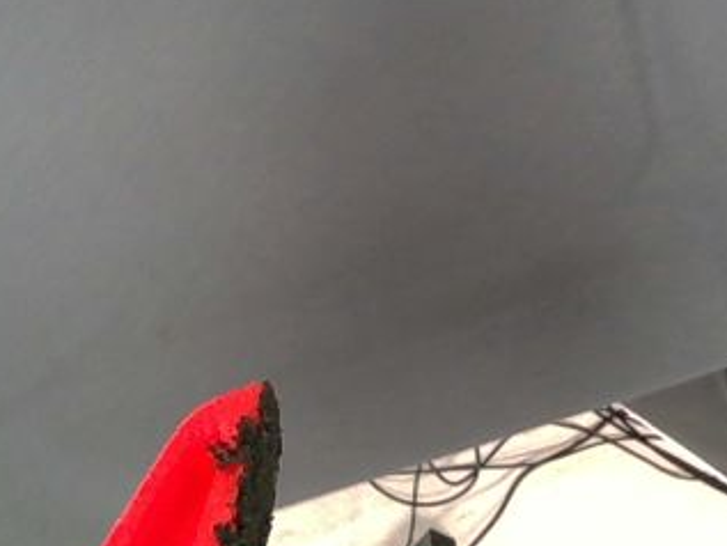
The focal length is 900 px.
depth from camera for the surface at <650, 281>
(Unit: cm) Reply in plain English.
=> The camera is 20.7 centimeters from the surface at <650, 281>.
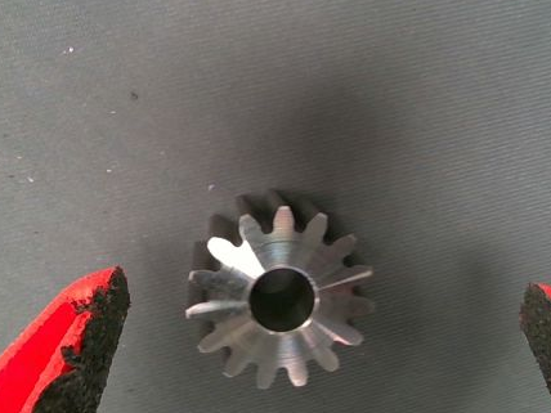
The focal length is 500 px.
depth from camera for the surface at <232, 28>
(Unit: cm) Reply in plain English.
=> The camera is 12.0 centimeters from the surface at <232, 28>.
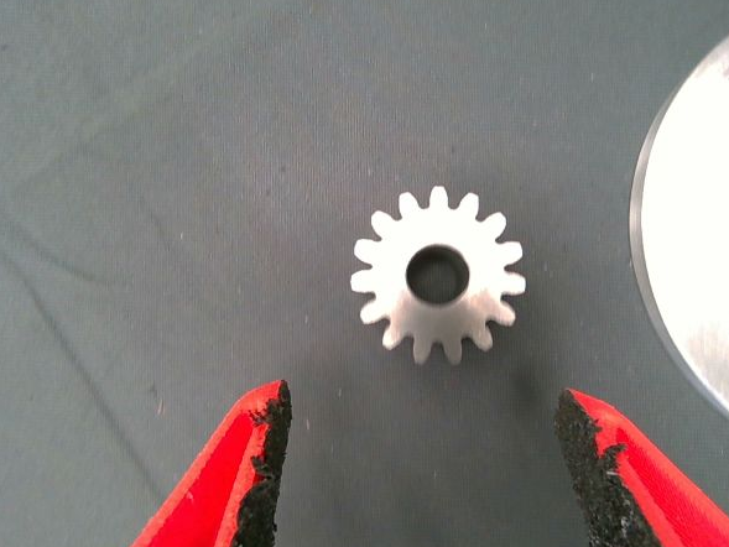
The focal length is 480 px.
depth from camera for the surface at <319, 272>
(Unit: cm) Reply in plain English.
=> The camera is 14.3 centimeters from the surface at <319, 272>.
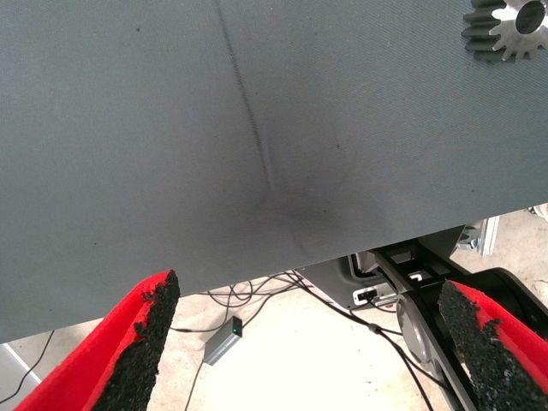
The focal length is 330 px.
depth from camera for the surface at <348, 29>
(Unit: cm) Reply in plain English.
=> The camera is 17.6 centimeters from the surface at <348, 29>.
